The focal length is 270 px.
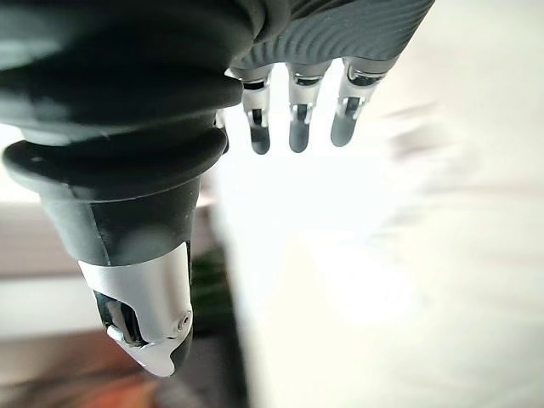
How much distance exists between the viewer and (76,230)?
71 mm

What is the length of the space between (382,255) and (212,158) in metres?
0.395

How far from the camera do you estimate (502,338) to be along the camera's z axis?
298 millimetres

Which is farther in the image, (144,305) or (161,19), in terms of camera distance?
(144,305)

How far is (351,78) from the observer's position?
0.429 feet

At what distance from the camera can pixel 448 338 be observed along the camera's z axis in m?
0.349

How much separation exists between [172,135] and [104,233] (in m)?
0.033

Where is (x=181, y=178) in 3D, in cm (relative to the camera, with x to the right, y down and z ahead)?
(-2.0, -1.0, 6.7)

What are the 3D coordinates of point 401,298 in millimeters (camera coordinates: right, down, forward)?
(203, 117, 391)

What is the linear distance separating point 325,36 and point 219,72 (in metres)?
0.051

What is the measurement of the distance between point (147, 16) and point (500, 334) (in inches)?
16.34

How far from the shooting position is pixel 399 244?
386 millimetres

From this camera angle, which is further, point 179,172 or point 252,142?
point 252,142

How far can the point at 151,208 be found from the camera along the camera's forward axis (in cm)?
7.1

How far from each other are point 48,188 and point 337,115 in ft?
0.490

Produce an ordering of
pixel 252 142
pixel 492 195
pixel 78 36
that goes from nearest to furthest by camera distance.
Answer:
1. pixel 78 36
2. pixel 252 142
3. pixel 492 195

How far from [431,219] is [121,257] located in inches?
14.87

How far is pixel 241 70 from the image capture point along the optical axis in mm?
112

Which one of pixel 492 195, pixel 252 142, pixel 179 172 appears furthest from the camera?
pixel 492 195

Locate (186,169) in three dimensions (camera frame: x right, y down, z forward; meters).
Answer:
(-0.018, -0.012, 0.067)

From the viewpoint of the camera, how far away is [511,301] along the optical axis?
290mm

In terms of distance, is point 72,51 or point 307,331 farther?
point 307,331

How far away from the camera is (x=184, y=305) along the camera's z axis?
0.104 meters
